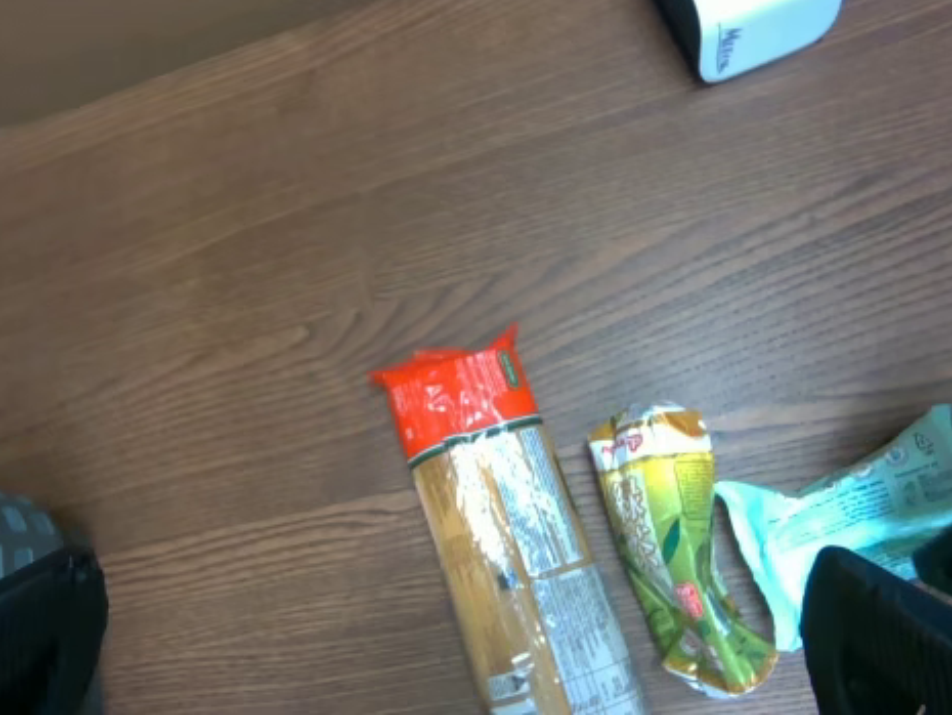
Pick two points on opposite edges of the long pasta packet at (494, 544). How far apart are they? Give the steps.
Real size ≈ 7.9 cm
Endpoints: (440, 563), (576, 517)
Apparent size = √((576 − 440)² + (563 − 517)²) = 144 px
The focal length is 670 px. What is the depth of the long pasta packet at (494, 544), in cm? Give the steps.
Distance = focal length × real size ÷ apparent size = 670 × 7.9 ÷ 144 = 36.8 cm
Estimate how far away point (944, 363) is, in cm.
36.1
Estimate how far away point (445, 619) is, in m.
0.383
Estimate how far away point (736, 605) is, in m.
0.352
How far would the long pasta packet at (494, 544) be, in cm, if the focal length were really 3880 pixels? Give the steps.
Distance = focal length × real size ÷ apparent size = 3880 × 7.9 ÷ 144 = 212.9 cm
